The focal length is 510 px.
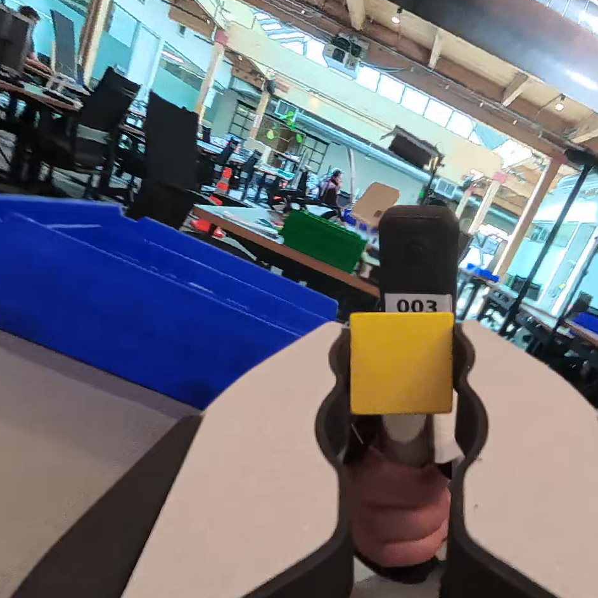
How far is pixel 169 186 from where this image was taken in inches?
92.85

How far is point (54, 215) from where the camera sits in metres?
0.569

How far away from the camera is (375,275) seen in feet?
6.064

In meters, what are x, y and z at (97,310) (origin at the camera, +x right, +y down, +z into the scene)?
(-0.158, 0.015, 0.468)

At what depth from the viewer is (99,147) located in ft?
13.000

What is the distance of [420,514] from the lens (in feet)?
0.768

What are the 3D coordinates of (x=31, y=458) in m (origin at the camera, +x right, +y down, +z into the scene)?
(-0.157, 0.102, 0.343)

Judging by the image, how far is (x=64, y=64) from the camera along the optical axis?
488.7 centimetres

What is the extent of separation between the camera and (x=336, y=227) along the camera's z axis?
6.019ft

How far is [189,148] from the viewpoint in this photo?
2.702 metres

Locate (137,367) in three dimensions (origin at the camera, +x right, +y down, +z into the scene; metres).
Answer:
(-0.131, 0.064, 0.474)

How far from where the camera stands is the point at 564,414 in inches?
3.28
